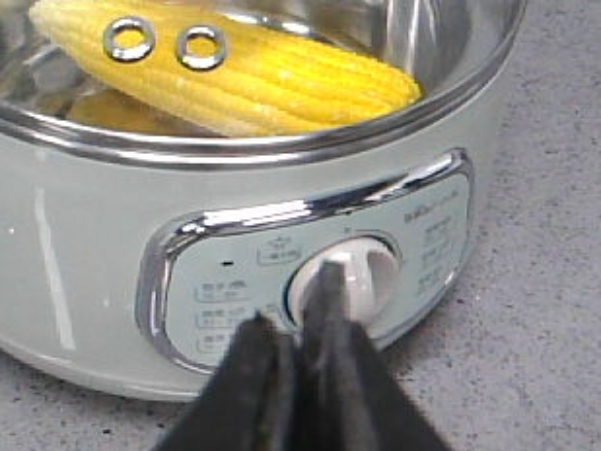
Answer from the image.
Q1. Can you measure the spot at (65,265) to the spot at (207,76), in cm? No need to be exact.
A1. It's about 11 centimeters.

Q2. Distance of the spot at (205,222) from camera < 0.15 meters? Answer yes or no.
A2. no

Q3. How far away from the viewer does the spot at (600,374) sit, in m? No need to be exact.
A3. 0.39 meters or so.

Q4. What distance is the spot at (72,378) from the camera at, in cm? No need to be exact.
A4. About 34 centimeters from the camera.

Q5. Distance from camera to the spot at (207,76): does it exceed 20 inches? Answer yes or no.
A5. no

